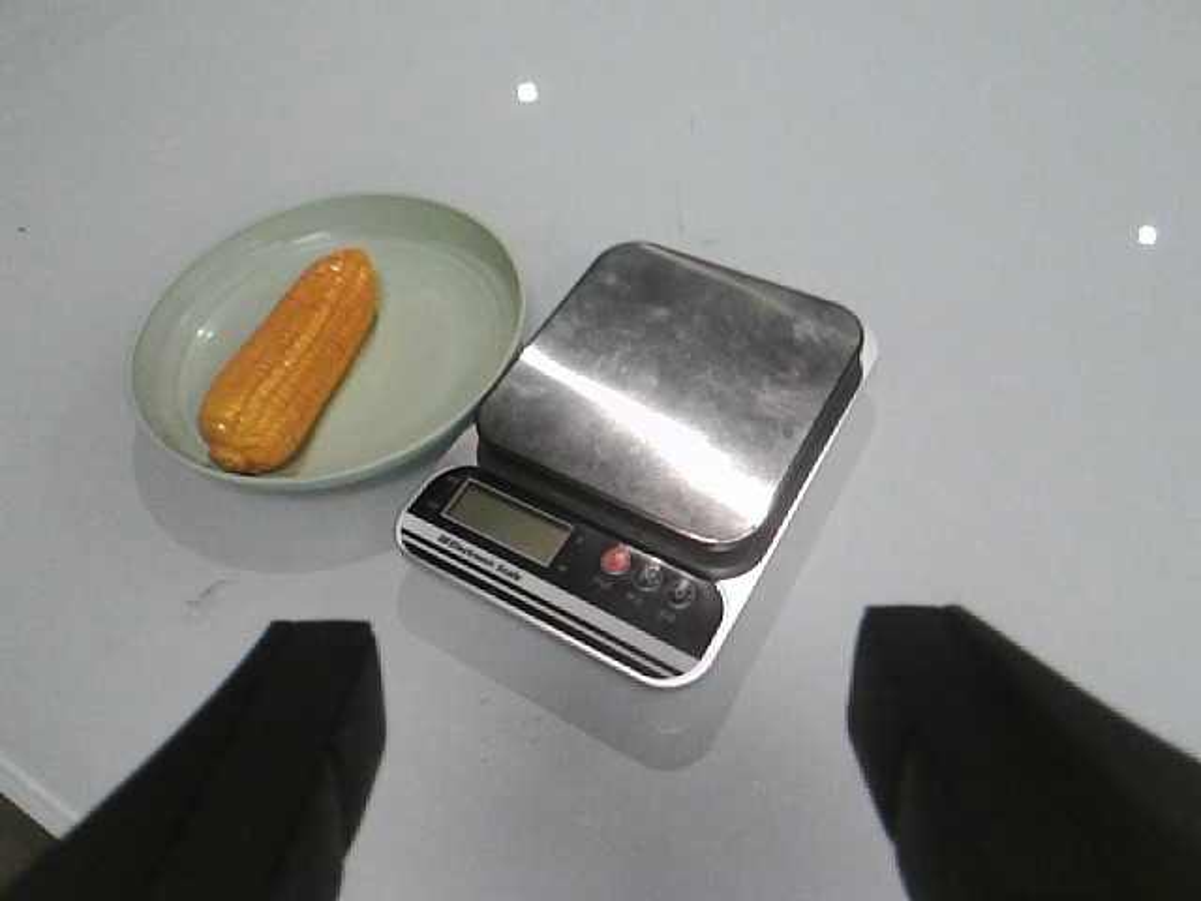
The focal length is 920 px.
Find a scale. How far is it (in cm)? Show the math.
Pixel: (614, 498)
Endpoints: (509, 369), (789, 520)
Apparent span = sqrt((789 - 509)^2 + (520 - 369)^2) = 318 px
Physical span ≈ 14.1 cm
Depth = focal length * physical span / apparent span = 920 * 14.1 / 318 = 40.8 cm
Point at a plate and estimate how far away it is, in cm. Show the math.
Pixel: (443, 338)
Endpoints: (136, 408), (521, 279)
Apparent span = sqrt((521 - 136)^2 + (408 - 279)^2) = 406 px
Physical span ≈ 19.4 cm
Depth = focal length * physical span / apparent span = 920 * 19.4 / 406 = 44.0 cm
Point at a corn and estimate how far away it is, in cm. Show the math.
Pixel: (265, 402)
Endpoints: (257, 331), (333, 392)
Apparent span = sqrt((333 - 257)^2 + (392 - 331)^2) = 97 px
Physical span ≈ 4.4 cm
Depth = focal length * physical span / apparent span = 920 * 4.4 / 97 = 41.7 cm
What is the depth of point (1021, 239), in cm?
49.9
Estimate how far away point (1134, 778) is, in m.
0.07
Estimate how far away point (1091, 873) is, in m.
0.07
